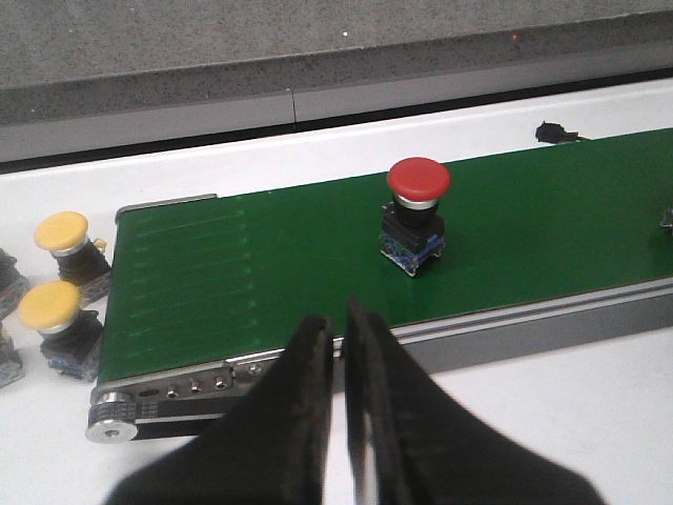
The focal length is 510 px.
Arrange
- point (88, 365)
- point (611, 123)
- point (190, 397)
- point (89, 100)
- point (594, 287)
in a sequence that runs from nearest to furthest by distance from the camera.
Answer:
point (190, 397) < point (594, 287) < point (88, 365) < point (89, 100) < point (611, 123)

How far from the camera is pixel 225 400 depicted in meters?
0.32

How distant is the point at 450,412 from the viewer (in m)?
0.08

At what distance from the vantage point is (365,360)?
98 millimetres

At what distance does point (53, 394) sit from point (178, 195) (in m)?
0.21

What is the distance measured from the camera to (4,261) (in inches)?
16.32

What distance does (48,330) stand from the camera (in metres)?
0.34

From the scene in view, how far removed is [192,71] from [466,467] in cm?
51.3

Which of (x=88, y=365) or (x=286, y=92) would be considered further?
(x=286, y=92)

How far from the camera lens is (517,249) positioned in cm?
36.8

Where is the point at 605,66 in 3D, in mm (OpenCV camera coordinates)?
(318, -193, 617)

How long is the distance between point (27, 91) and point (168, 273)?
0.27 m

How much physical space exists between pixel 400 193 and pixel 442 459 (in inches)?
9.89

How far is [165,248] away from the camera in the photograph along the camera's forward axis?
1.252 feet

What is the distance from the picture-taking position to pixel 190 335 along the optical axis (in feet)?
1.08

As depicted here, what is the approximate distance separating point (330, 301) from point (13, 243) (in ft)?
1.08

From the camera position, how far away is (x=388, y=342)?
0.330 feet

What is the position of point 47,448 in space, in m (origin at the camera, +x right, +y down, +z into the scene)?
(-0.195, 0.148, 0.350)

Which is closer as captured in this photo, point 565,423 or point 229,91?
point 565,423

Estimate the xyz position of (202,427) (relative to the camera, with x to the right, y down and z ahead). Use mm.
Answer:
(-84, 123, 322)

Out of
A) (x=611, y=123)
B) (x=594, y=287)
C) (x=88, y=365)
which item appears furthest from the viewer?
(x=611, y=123)

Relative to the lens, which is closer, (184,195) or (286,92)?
(184,195)

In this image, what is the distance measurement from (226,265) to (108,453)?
0.15 metres
